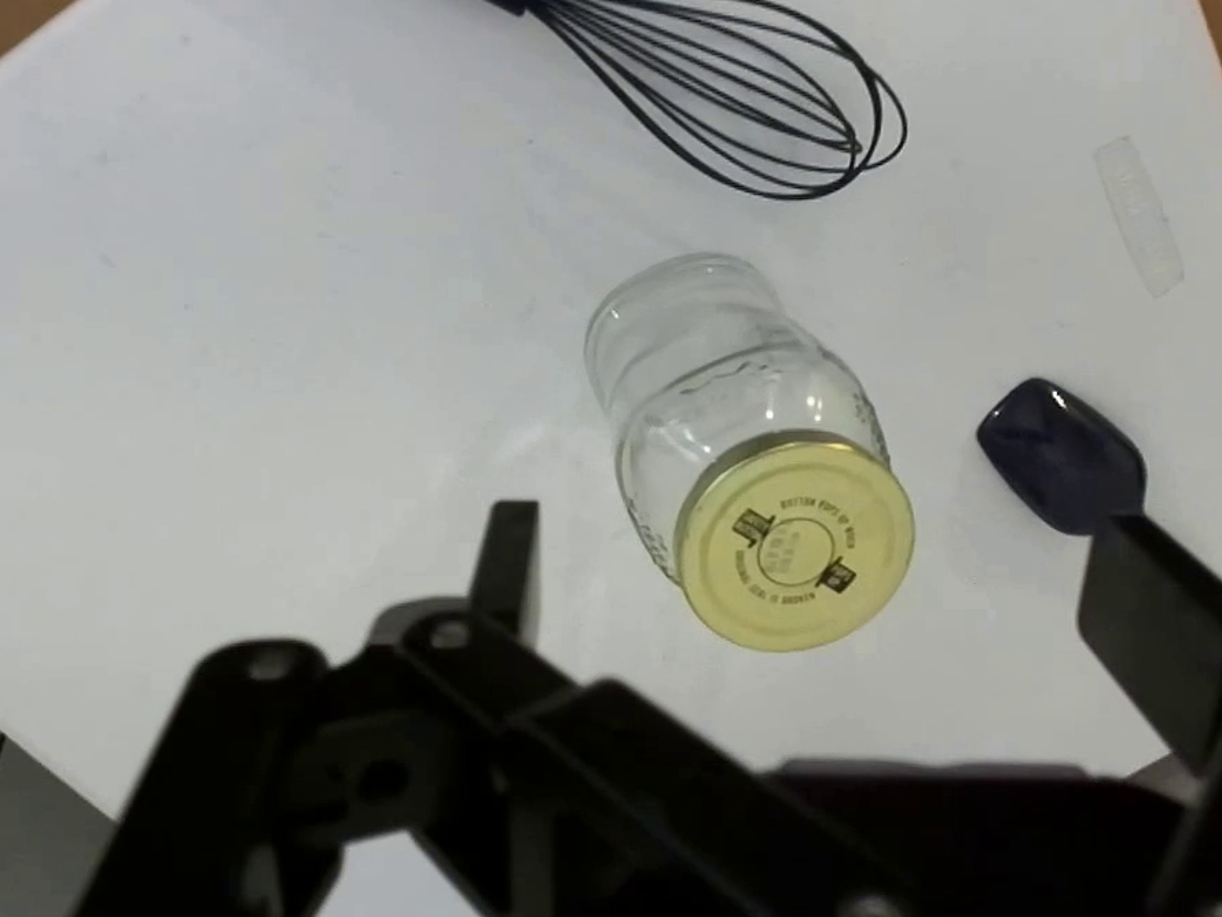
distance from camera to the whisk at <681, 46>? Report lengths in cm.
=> I'd say 38.5 centimeters.
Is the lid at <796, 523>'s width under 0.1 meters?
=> yes
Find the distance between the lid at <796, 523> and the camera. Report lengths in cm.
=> Estimated at 27.4 centimeters.
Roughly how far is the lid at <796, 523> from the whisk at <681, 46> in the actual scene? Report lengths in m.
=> Just about 0.206 meters.
